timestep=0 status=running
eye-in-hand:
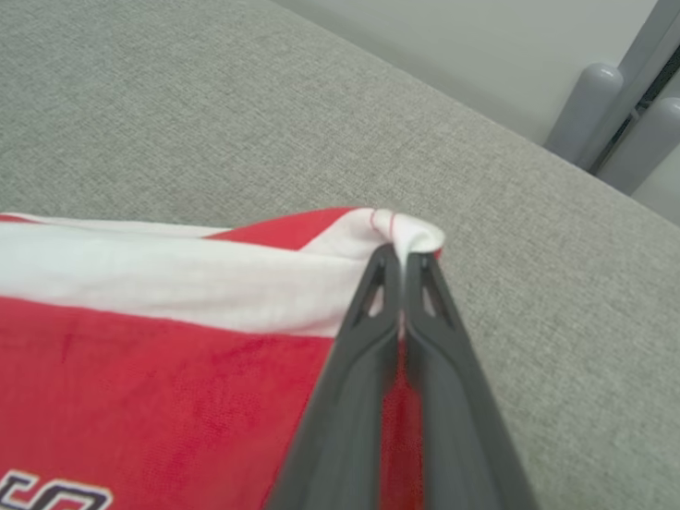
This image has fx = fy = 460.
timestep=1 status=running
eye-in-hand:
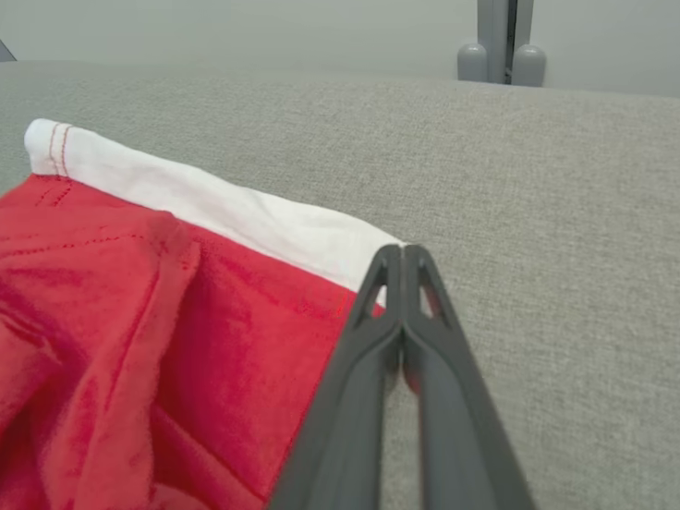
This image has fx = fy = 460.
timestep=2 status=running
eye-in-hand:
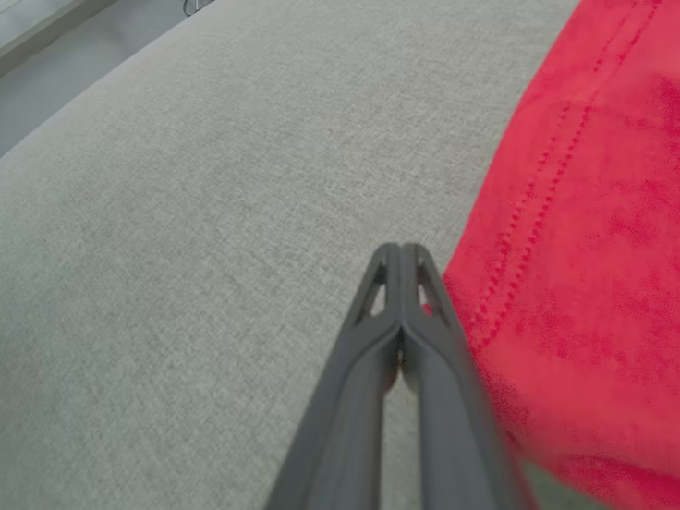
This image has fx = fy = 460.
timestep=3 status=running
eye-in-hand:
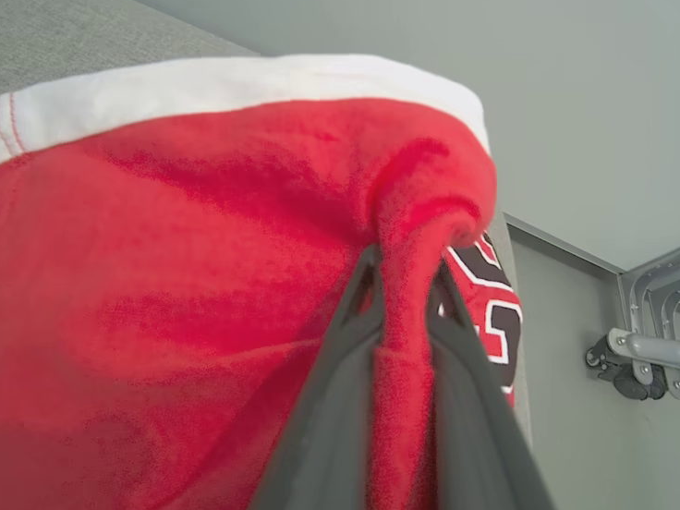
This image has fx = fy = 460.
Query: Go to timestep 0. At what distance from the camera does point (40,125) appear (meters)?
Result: Estimated at 0.186 m.
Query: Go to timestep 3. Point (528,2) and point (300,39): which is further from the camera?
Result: Point (300,39) is the farther one.
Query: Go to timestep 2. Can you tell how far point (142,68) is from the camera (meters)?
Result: 0.393 m from the camera.
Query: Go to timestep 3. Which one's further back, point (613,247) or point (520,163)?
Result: Farther: point (613,247)
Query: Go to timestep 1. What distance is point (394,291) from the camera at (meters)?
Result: 0.088 m.
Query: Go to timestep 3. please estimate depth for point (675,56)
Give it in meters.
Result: The depth is 0.440 m.
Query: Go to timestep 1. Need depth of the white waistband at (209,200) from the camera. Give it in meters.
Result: Depth: 0.175 m.
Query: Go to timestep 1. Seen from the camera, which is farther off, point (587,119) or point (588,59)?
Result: Point (588,59) is further.
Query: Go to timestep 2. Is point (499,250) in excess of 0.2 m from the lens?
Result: no
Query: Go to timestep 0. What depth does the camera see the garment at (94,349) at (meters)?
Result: Roughly 0.132 m from the viewpoint.
